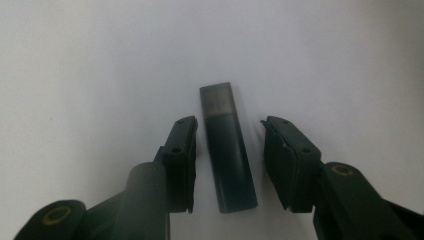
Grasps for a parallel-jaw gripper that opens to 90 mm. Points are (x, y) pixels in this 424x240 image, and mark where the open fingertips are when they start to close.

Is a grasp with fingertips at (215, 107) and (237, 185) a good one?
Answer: No

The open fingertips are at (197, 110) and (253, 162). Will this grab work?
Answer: No

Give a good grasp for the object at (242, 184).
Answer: [[187, 153], [266, 138]]

